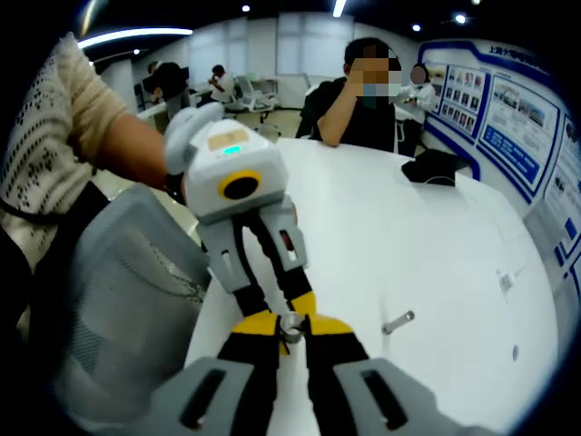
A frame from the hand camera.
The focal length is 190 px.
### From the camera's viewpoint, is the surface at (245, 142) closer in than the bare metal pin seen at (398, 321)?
Yes.

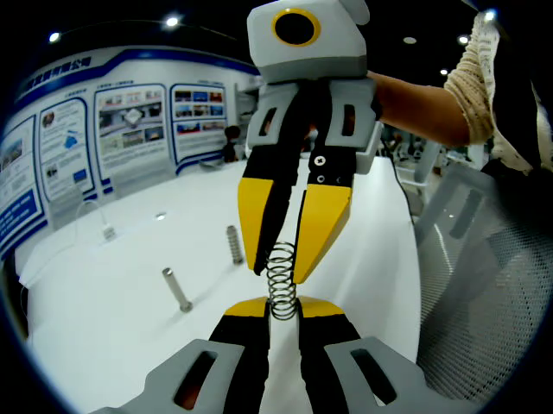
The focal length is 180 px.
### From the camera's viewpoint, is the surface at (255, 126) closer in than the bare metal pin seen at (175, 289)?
Yes.

